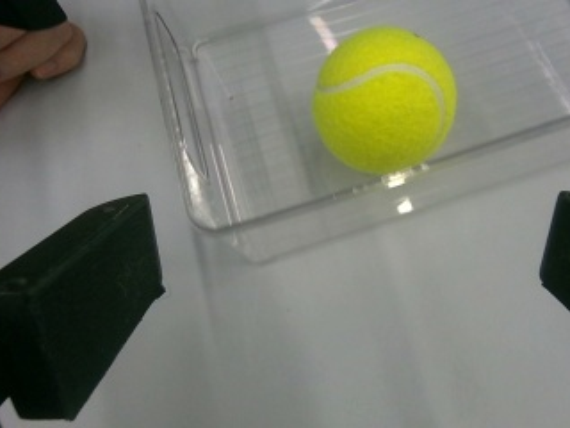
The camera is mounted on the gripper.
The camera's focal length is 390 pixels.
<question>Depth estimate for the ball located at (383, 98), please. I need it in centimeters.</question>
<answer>16.5 centimeters</answer>
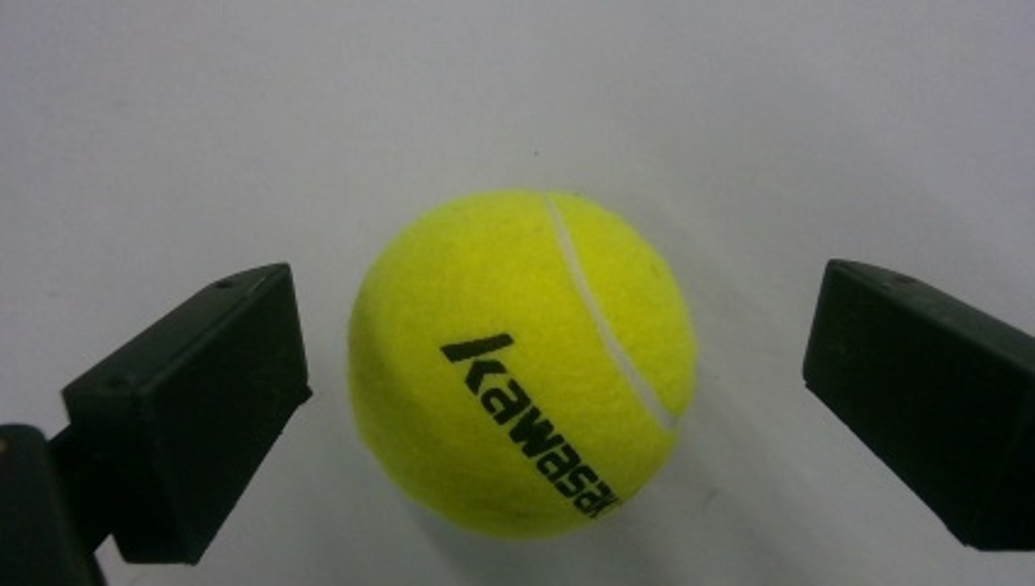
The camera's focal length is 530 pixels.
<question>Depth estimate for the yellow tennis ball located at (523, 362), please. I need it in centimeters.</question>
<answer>7.6 centimeters</answer>
